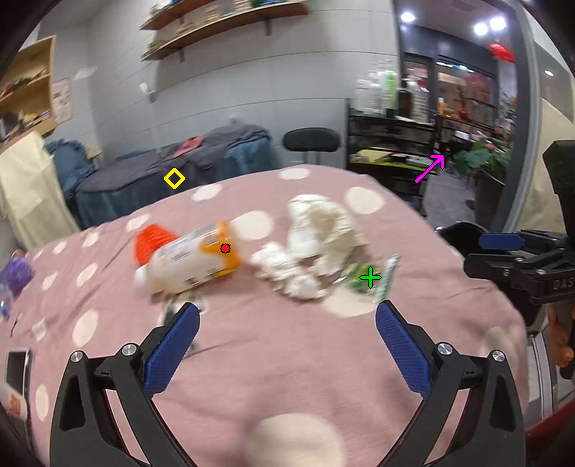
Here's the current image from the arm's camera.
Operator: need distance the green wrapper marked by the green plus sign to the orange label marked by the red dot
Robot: 16.7 cm.
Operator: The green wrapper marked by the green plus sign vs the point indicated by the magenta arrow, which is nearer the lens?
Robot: The green wrapper marked by the green plus sign.
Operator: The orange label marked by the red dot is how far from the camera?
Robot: 22.3 cm.
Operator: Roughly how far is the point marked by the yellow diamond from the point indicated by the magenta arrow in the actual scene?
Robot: 417.9 cm.
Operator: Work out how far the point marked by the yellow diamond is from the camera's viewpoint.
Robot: 75.2 cm.
